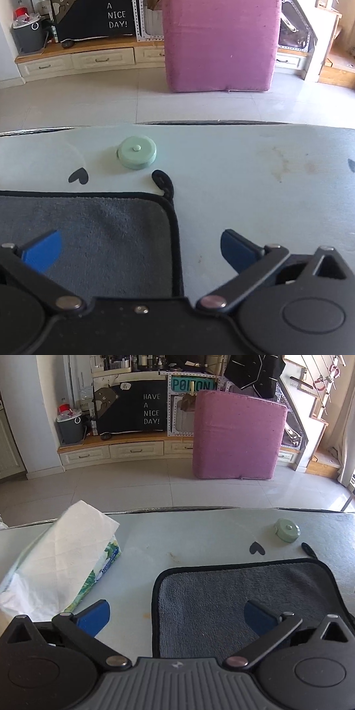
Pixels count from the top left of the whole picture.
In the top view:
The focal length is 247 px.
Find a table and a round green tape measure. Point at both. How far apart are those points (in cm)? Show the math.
Table: at (286, 193), depth ≈ 27.4 cm
Round green tape measure: at (136, 156), depth ≈ 31.2 cm
Gap across the image ≈ 19.7 cm
Depth gap = 31.2 − 27.4 = 3.8 cm
Straight-line distance = √(gap across the image² + depth gap²) = √(19.7² + 3.8²) = 20.1 cm
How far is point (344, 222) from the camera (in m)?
0.237
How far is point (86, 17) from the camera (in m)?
1.510
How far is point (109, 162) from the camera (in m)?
0.325
